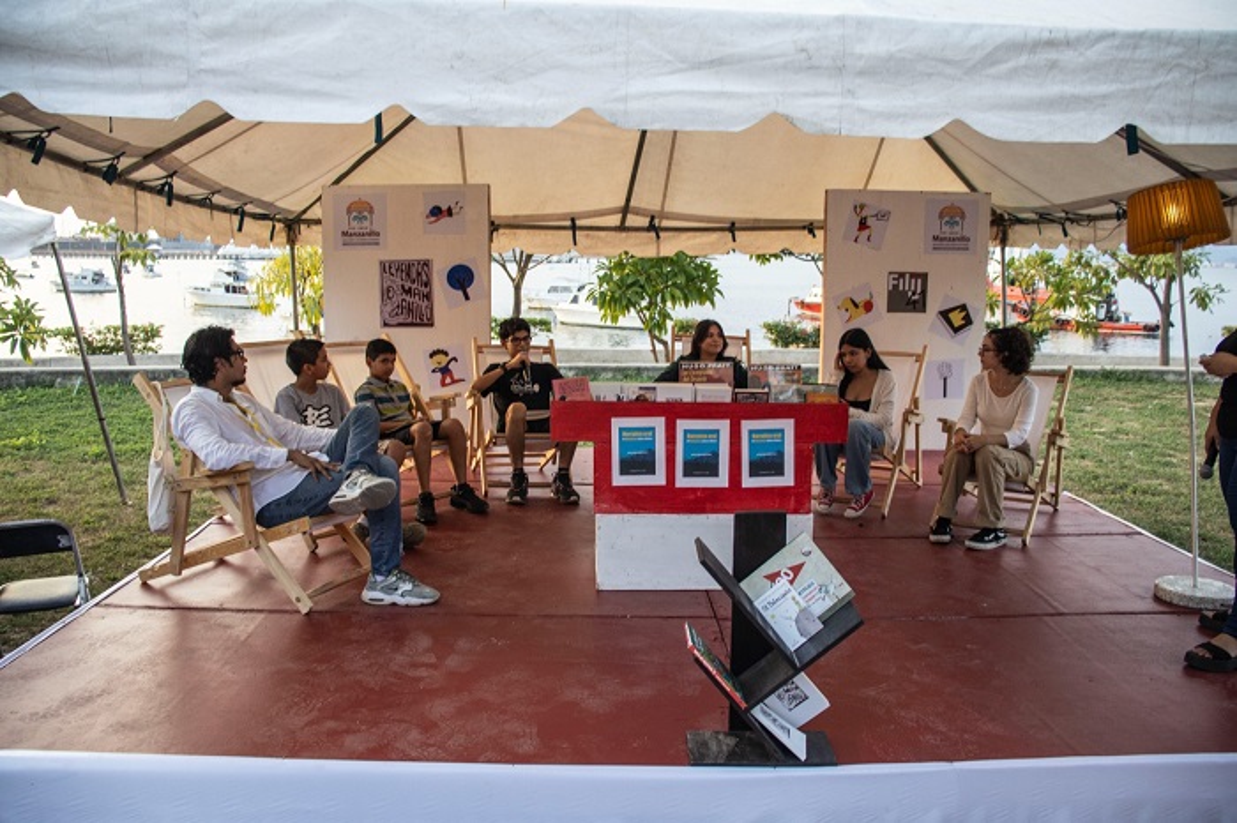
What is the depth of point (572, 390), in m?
3.766
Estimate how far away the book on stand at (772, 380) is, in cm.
399.8
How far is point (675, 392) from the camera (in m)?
3.789
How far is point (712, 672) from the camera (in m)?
2.189
